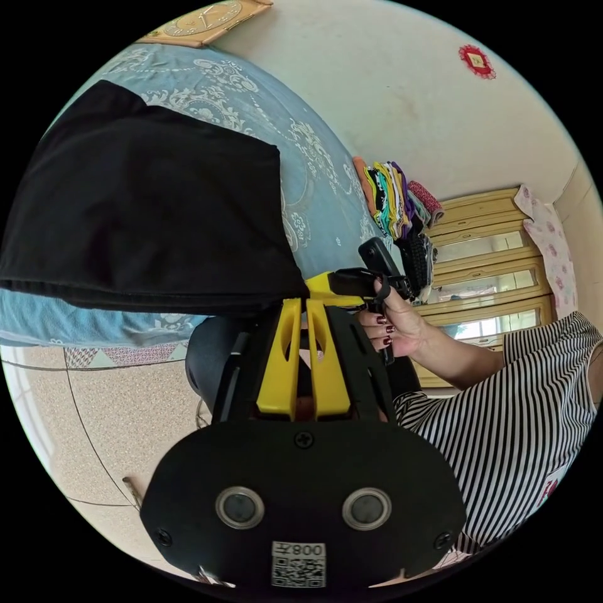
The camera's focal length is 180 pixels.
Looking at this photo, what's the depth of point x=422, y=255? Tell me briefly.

From where the picture was taken, point x=422, y=255 is about 1.273 m away.

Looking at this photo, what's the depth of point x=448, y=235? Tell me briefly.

From where the picture was taken, point x=448, y=235 is about 1.535 m away.

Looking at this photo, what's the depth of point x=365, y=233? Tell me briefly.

From where the picture was taken, point x=365, y=233 is about 0.837 m away.

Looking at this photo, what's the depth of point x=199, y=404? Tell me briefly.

From where the picture was taken, point x=199, y=404 is about 0.748 m away.

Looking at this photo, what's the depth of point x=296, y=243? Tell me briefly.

From where the picture was taken, point x=296, y=243 is about 0.392 m away.

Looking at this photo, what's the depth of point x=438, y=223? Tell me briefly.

From where the picture was taken, point x=438, y=223 is about 1.603 m away.

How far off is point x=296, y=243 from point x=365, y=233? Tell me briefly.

Measured point to point, point x=365, y=233 and point x=296, y=243 are 0.602 m apart.

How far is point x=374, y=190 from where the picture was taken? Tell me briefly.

Relative to the camera, point x=374, y=190 sits at a depth of 0.989 m.

